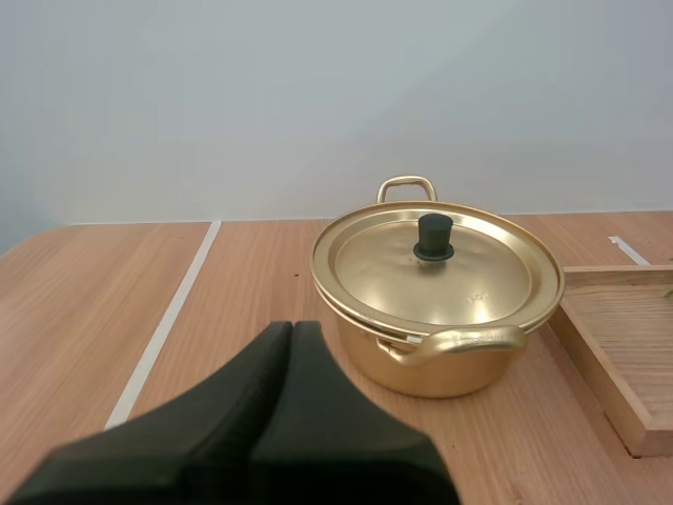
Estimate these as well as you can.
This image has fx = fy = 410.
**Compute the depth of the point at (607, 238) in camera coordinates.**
about 0.445 metres

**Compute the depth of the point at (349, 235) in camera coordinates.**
about 0.318 metres

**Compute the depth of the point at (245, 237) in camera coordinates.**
about 0.466 metres

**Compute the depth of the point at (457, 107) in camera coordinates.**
about 0.428 metres

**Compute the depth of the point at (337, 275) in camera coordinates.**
about 0.271 metres

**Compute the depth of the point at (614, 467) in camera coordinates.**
about 0.228 metres

